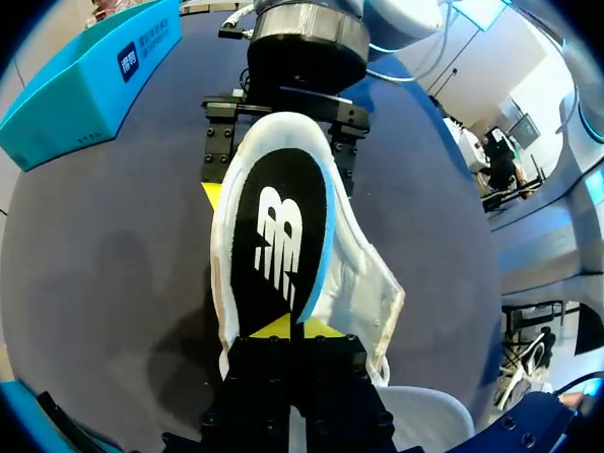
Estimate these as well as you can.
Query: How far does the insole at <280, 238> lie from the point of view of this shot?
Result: 0.104 m
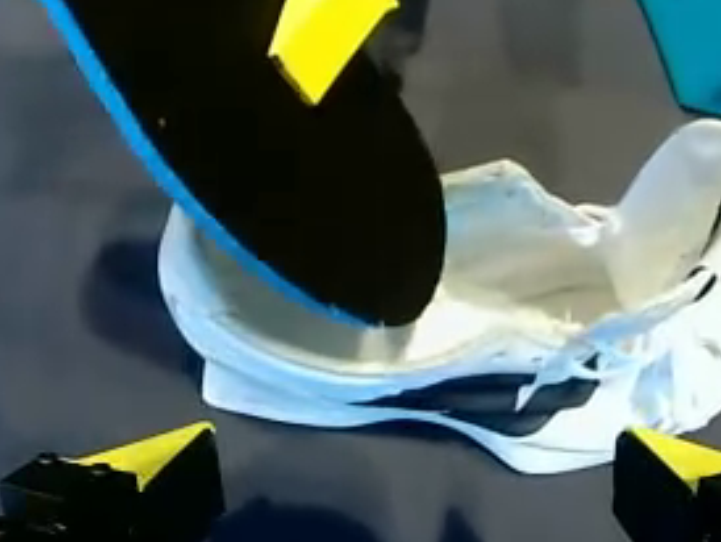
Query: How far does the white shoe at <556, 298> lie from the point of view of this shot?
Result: 0.232 m
